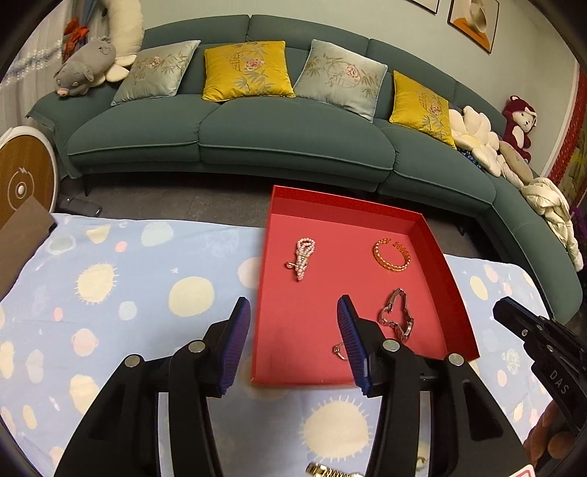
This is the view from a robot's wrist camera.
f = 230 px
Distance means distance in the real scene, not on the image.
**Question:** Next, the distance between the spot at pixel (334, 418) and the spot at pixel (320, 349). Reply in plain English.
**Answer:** Straight line: 73 millimetres.

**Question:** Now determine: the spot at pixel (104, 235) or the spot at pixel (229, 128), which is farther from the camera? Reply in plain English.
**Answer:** Probably the spot at pixel (229, 128).

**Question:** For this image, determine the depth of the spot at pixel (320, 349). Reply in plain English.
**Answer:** Roughly 209 millimetres from the viewpoint.

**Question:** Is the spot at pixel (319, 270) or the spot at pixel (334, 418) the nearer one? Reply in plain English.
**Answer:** The spot at pixel (334, 418) is nearer.

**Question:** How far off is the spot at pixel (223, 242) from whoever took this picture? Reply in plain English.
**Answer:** I'd say 280 millimetres.

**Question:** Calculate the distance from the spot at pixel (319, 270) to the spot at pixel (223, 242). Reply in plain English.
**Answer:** approx 125 millimetres

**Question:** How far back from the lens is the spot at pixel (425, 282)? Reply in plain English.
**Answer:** Its depth is about 292 millimetres.

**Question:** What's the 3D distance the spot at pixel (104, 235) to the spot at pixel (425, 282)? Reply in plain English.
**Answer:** Roughly 472 millimetres in a straight line.

